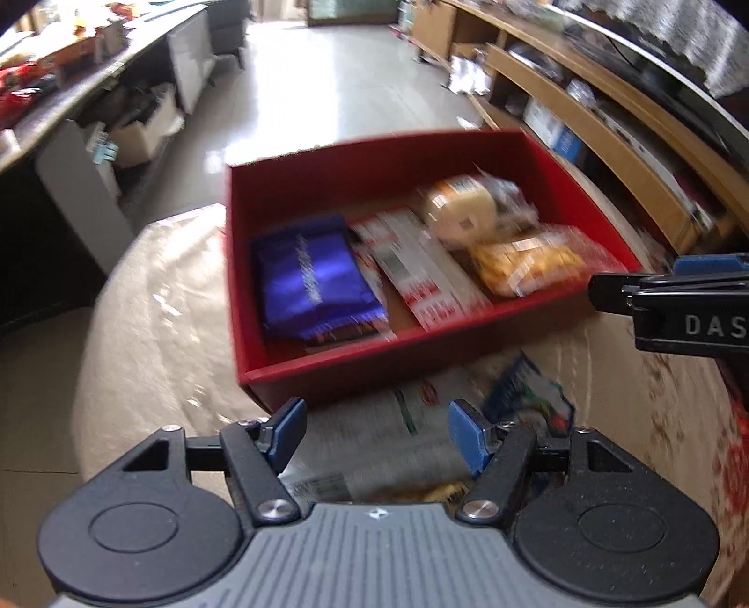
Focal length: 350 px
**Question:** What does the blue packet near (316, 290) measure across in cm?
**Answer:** About 6.7 cm across.

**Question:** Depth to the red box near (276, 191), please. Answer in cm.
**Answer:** Approximately 25.3 cm.

